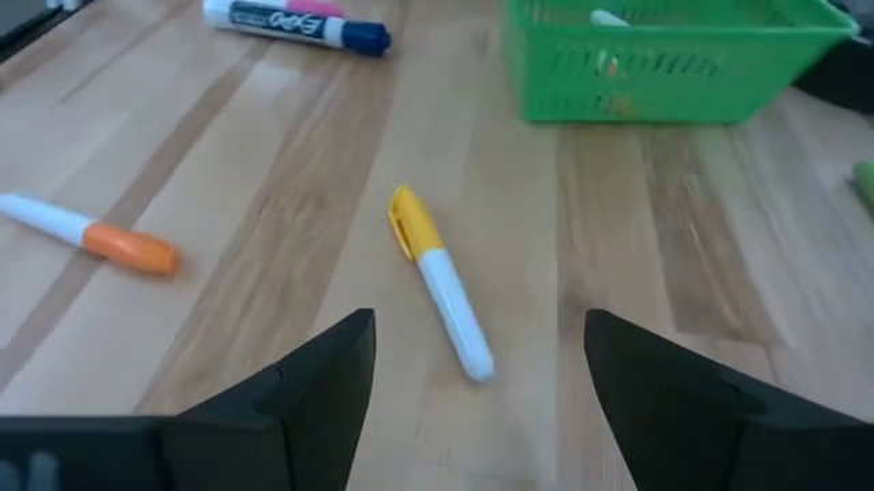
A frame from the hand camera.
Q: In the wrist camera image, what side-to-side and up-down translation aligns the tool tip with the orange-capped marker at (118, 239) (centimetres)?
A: left by 13.2; up by 0.0
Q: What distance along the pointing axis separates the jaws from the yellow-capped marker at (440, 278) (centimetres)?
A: 5.1
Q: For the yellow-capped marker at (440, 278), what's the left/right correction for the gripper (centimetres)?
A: left by 1.0
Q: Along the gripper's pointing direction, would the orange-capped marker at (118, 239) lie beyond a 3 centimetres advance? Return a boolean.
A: True
